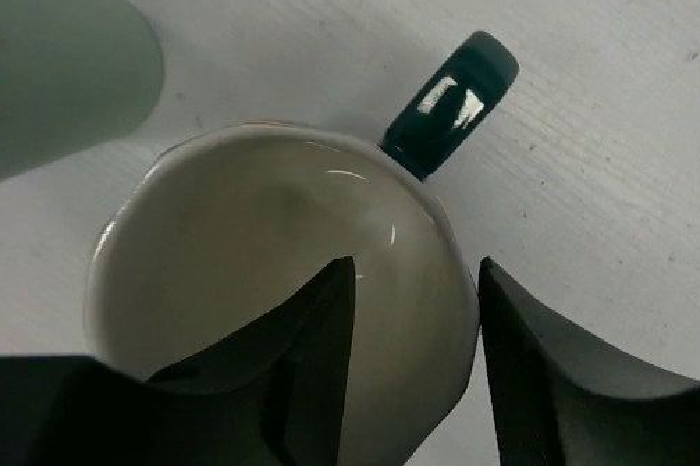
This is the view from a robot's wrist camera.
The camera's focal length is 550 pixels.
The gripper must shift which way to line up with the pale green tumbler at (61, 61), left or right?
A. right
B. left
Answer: B
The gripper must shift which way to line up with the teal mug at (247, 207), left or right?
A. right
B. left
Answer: B
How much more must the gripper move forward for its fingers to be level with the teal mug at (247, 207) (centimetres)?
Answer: 0.8 centimetres
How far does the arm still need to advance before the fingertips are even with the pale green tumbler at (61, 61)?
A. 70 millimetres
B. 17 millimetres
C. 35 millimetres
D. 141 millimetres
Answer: C
